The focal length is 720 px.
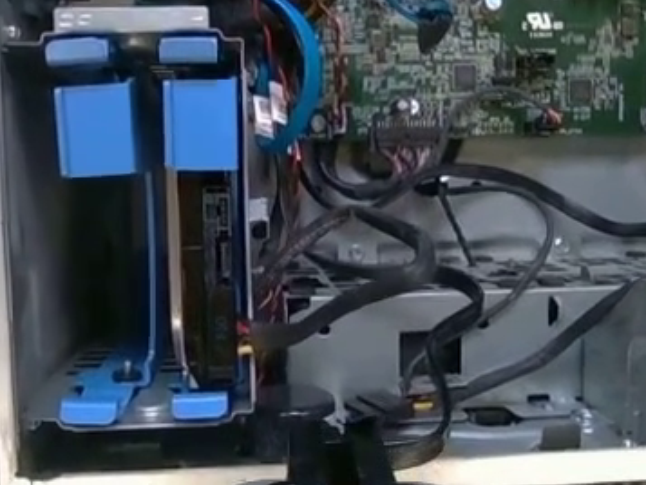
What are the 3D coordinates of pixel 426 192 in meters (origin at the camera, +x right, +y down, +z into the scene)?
(0.050, -0.024, 0.353)

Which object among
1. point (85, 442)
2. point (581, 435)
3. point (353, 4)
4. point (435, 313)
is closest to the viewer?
point (85, 442)

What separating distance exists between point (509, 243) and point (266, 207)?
15.5 centimetres

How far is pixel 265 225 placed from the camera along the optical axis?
25.7cm

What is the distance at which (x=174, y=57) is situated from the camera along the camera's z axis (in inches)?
7.78

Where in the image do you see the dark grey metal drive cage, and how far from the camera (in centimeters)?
[26,257], 22.1 centimeters

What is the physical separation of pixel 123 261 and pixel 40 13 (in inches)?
5.74

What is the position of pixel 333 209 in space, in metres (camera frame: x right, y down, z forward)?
(0.005, -0.016, 0.340)

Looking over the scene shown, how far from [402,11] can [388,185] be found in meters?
0.080

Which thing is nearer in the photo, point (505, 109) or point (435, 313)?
point (435, 313)

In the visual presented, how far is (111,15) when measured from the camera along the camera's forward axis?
198 mm

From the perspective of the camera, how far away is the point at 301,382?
0.270 metres

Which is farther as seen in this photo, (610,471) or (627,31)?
(627,31)

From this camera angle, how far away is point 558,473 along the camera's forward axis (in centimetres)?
21.3

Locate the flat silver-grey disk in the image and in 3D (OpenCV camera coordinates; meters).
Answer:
(216, 261), at (-0.032, 0.006, 0.213)

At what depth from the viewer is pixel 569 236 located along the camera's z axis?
1.212 feet

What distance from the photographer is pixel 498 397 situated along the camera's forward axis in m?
0.279

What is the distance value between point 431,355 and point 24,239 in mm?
150

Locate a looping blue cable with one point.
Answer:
[310, 31]

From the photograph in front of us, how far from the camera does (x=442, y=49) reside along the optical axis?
34.7 centimetres
